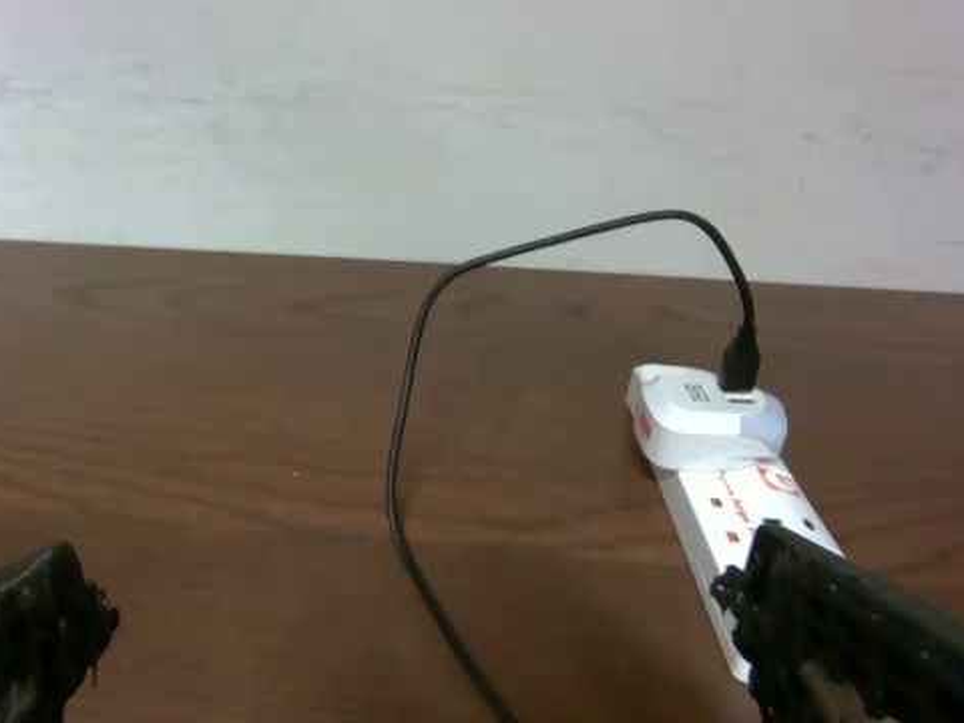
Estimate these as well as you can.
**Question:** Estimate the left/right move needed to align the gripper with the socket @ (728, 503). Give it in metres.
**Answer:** 0.156 metres right

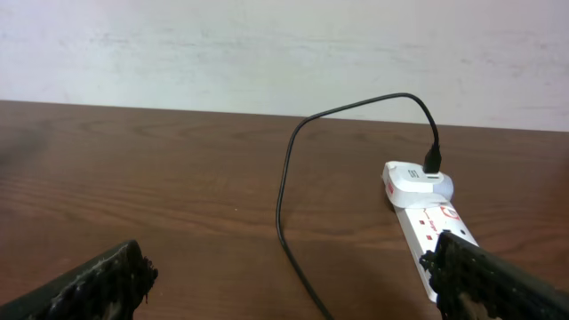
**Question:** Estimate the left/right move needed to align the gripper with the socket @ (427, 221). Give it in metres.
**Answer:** 0.157 metres right

